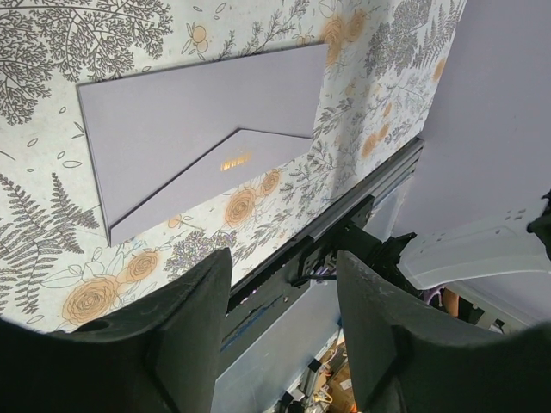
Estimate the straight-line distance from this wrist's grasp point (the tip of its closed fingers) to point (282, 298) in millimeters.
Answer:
409

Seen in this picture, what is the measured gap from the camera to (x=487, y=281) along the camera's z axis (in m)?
0.809

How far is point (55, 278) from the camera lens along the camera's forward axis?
0.757 ft

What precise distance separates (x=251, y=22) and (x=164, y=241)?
6.81 inches

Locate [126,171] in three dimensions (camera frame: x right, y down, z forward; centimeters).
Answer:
(-9.2, -2.2, 23.3)

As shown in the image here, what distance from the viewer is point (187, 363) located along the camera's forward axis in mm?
86

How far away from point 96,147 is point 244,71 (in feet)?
0.382

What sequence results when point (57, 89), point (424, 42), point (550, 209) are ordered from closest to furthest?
point (57, 89) → point (550, 209) → point (424, 42)

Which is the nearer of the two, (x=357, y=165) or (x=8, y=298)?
(x=8, y=298)

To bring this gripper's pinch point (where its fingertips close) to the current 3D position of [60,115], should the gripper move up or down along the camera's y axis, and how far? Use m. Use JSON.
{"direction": "up", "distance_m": 0.066}

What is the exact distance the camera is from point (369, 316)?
0.088 metres

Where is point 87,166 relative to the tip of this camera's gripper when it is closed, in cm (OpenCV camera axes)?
(-10.9, -4.3, 6.4)

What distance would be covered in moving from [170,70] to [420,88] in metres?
0.481

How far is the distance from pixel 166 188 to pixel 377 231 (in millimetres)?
617

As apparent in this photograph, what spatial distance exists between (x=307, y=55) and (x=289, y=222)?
0.202 m

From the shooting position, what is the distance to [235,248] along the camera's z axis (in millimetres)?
381

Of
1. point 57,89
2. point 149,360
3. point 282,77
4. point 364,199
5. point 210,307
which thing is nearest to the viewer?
point 149,360

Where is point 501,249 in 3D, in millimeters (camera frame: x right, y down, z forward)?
(225, 42, 359)

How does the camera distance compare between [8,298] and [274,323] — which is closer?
[8,298]

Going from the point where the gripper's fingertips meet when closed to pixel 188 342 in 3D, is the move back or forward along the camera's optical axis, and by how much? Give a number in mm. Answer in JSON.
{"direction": "back", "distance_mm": 62}

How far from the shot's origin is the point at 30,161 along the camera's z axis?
7.37 inches

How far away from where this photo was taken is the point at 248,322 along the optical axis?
0.491 meters

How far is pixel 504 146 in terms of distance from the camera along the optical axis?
661 millimetres

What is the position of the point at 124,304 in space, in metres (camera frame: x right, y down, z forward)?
(-0.118, 0.076, 0.291)

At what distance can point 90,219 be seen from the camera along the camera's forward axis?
0.231 metres

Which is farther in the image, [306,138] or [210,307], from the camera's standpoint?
[306,138]

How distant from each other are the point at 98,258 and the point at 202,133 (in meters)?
0.111
